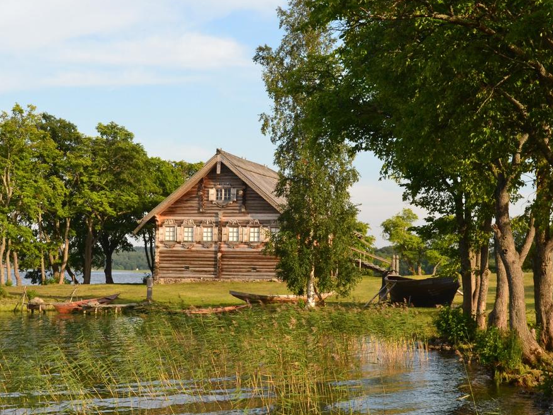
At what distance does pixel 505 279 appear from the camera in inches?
836

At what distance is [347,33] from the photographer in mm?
15795

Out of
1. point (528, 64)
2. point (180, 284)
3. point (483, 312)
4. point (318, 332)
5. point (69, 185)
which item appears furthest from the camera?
point (69, 185)

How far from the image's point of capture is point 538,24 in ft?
40.9

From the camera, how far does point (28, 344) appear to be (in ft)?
68.0

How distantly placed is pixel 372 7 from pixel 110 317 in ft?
76.0

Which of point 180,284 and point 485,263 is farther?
point 180,284

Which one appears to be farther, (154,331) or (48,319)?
(48,319)

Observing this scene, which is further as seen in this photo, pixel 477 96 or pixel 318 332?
pixel 318 332

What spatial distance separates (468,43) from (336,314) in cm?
983

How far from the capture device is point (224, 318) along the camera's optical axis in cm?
2173

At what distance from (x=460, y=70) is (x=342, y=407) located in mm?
7547

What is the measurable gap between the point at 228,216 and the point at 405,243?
27033 mm

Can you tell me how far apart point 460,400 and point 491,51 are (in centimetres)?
783

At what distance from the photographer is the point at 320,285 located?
3126 centimetres

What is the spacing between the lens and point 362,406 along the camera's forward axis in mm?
14900

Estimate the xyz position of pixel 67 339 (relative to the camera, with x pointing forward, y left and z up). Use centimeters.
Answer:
(2451, 752, -474)

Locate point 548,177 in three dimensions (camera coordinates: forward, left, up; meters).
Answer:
(19.29, -7.73, 0.85)

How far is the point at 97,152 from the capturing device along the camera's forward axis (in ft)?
183

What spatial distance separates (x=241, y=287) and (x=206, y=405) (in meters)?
28.8

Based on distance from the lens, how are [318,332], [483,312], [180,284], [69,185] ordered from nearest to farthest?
[318,332] < [483,312] < [180,284] < [69,185]

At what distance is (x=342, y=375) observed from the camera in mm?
17087

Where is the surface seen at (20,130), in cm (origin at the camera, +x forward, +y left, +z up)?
(4978, 1873, 565)
